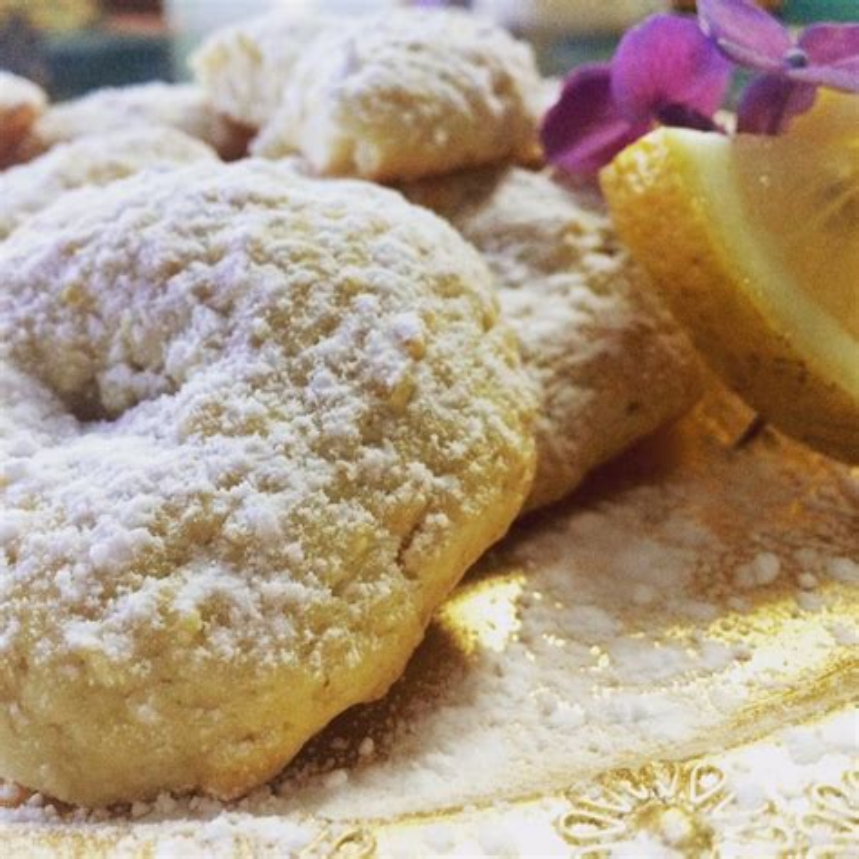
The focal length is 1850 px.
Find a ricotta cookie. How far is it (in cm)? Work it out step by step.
Location: (383, 93)
Endpoints: (202, 82), (539, 104)
Span in the image = √((539 - 202)² + (104 - 82)²) = 338 px
True span ≈ 4.3 cm
Distance = focal length × true span / span in the image = 1850 × 4.3 / 338 = 23.5 cm
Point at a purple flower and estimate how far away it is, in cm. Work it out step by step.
Location: (637, 93)
Endpoints: (546, 149), (714, 46)
Span in the image = √((714 - 546)² + (149 - 46)²) = 197 px
True span ≈ 2.4 cm
Distance = focal length × true span / span in the image = 1850 × 2.4 / 197 = 22.5 cm
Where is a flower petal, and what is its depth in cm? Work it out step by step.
Location: (667, 69)
Endpoints: (611, 67), (731, 69)
Span in the image = √((731 - 611)² + (69 - 67)²) = 120 px
True span ≈ 1.5 cm
Distance = focal length × true span / span in the image = 1850 × 1.5 / 120 = 23.1 cm
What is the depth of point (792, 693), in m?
0.185
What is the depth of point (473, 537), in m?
0.190
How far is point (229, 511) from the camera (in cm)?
18.0
